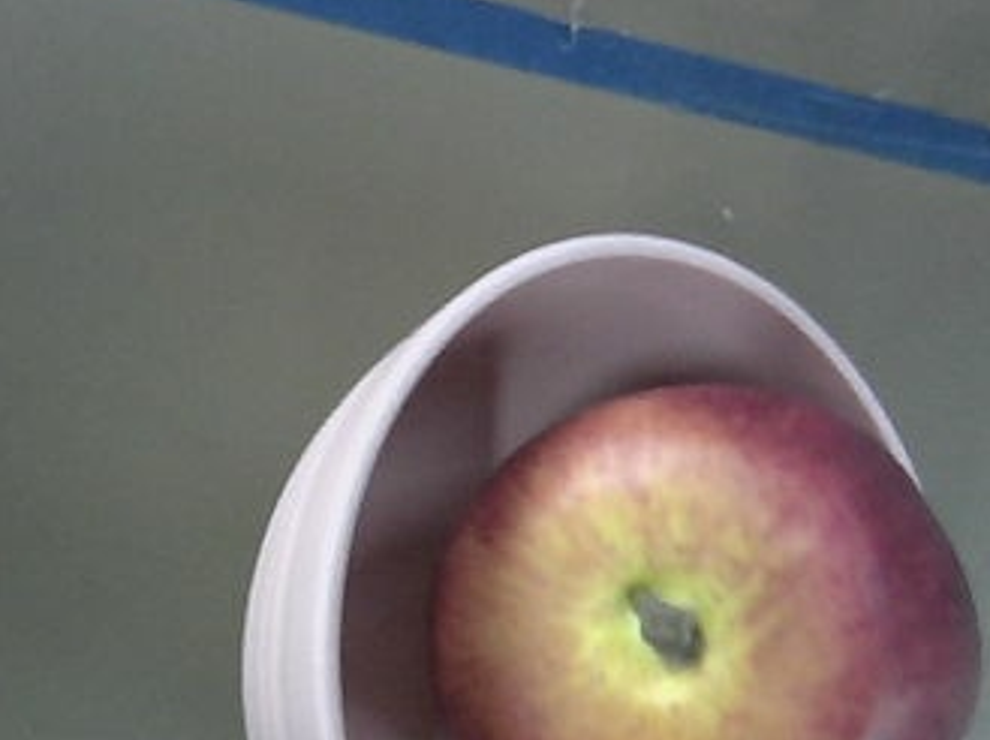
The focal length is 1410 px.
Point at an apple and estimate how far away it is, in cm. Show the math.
Pixel: (711, 639)
Opposite edges: (444, 711), (964, 581)
Size in pixels = sqrt((964 - 444)^2 + (711 - 581)^2) = 536 px
Actual size ≈ 7.4 cm
Depth = focal length * actual size / size in pixels = 1410 * 7.4 / 536 = 19.5 cm
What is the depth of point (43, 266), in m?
0.228
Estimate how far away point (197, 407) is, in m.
0.235
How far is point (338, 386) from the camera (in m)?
0.239
